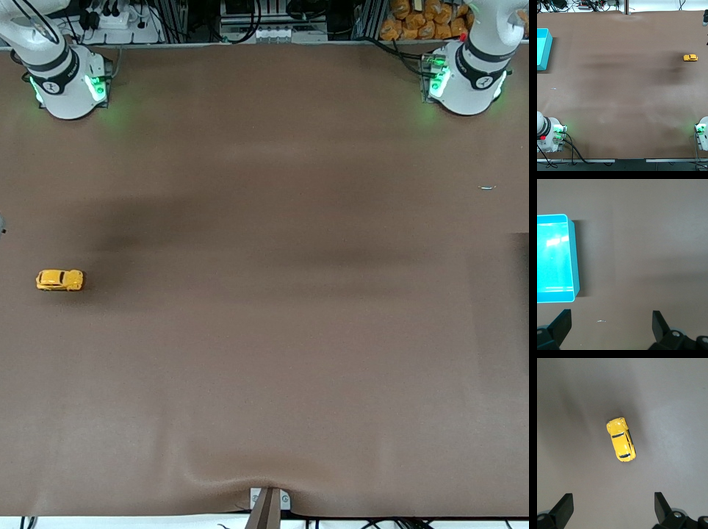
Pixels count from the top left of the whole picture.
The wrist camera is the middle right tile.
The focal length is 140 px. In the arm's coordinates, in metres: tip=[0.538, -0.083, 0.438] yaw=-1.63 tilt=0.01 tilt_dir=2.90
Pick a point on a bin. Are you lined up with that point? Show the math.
Bin: at (575, 268)
Going straight down, the gripper lands at: (618, 269)
Gap right in the image ≈ -0.177 m
Gap up in the image ≈ 0.016 m
Image right, in the arm's axes = (cos(yaw), sin(yaw)) = (cos(-1.63), sin(-1.63)) = (-0.059, -0.998)
Image up, in the arm's axes = (-sin(yaw), cos(yaw)) = (0.998, -0.059)
Move = gap right × image right + gap up × image up = -0.177 × (-0.059, -0.998) + 0.016 × (0.998, -0.059) = (0.026, 0.176) m
Target = tip + move = (0.538, -0.083) + (0.026, 0.176) = (0.564, 0.093) m
Distance to move = √(0.026² + 0.176²) = 0.178 m
Lined up (within 0.02 m)? 0.178 ≥ 0.02, so no
